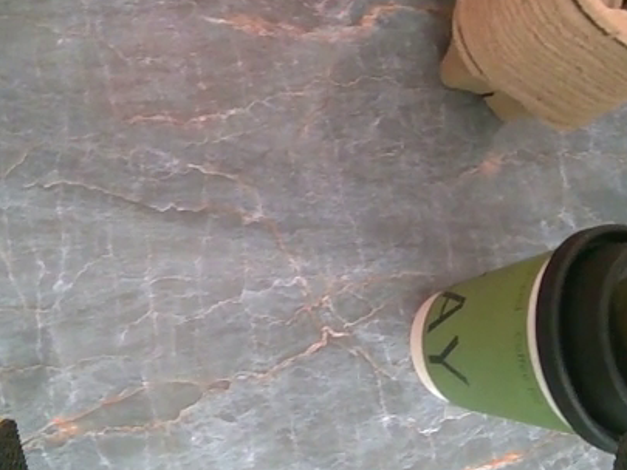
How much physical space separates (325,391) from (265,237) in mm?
80

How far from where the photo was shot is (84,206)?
0.856 ft

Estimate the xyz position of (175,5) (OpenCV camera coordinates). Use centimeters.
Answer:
(-6.8, -11.4, 29.8)

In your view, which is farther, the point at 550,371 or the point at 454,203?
the point at 454,203

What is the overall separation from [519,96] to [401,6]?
0.095 meters

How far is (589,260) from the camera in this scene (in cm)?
23.0

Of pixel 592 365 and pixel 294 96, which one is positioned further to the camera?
pixel 294 96

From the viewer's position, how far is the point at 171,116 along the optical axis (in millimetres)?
286

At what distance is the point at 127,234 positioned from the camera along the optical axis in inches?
10.50

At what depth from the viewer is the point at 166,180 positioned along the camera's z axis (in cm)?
27.9

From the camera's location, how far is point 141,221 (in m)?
0.271

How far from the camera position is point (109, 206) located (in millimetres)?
266

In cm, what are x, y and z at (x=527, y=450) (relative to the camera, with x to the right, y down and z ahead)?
(11.9, 12.0, 34.0)

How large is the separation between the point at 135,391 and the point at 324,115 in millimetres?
167

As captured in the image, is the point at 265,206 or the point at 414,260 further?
the point at 414,260

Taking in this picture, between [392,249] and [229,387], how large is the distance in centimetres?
11.3

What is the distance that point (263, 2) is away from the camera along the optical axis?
1.051ft

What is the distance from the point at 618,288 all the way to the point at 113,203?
20.7cm

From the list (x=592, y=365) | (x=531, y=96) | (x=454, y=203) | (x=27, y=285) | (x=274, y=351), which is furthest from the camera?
(x=454, y=203)

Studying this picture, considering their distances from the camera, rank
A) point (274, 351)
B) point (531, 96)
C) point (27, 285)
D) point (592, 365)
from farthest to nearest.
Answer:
point (531, 96), point (274, 351), point (27, 285), point (592, 365)

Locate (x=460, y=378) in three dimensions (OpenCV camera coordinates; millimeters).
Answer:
(68, 66, 280)

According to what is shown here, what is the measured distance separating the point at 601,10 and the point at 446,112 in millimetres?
116

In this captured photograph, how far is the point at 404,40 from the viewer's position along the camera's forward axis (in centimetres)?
35.9
